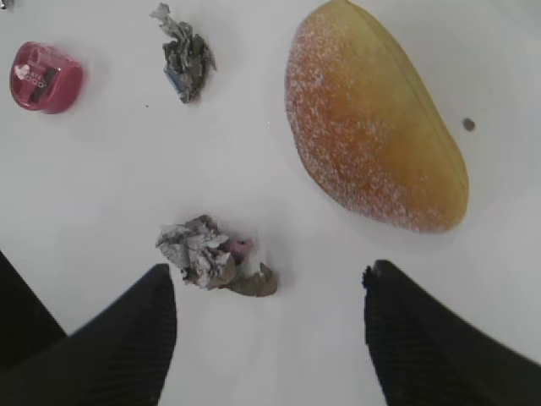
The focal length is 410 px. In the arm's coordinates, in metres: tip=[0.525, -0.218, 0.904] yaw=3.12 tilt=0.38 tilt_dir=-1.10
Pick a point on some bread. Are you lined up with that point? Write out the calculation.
Bread: pixel (376, 119)
Where the gripper would land: (302, 212)
Offset right in the picture: about 0.035 m
Offset up in the picture: about 0.048 m
Picture right, in the arm's axes = (cos(yaw), sin(yaw)) = (cos(3.12), sin(3.12)) = (-1.000, 0.022)
Picture up, in the arm's axes = (-sin(yaw), cos(yaw)) = (-0.022, -1.000)
Move = offset right * picture right + offset up * picture up = 0.035 * (-1.000, 0.022) + 0.048 * (-0.022, -1.000) = (-0.036, -0.047) m
Goal = tip + move = (0.525, -0.218) + (-0.036, -0.047) = (0.489, -0.265) m
Distance to move = sqrt((-0.036)^2 + (-0.047)^2) = 0.059 m
Lined up (within 0.02 m)? 0.059 >= 0.02, so no
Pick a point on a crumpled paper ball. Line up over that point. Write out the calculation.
Crumpled paper ball: pixel (203, 251)
Where the gripper would land: (302, 212)
Offset right in the picture: about -0.054 m
Offset up in the picture: about -0.020 m
Picture right, in the arm's axes = (cos(yaw), sin(yaw)) = (cos(3.12), sin(3.12)) = (-1.000, 0.022)
Picture up, in the arm's axes = (-sin(yaw), cos(yaw)) = (-0.022, -1.000)
Move = offset right * picture right + offset up * picture up = -0.054 * (-1.000, 0.022) + (-0.020) * (-0.022, -1.000) = (0.054, 0.019) m
Goal = tip + move = (0.525, -0.218) + (0.054, 0.019) = (0.579, -0.199) m
Distance to move = sqrt(0.054^2 + 0.019^2) = 0.057 m
Already lined up (within 0.02 m)? 0.057 >= 0.02, so no
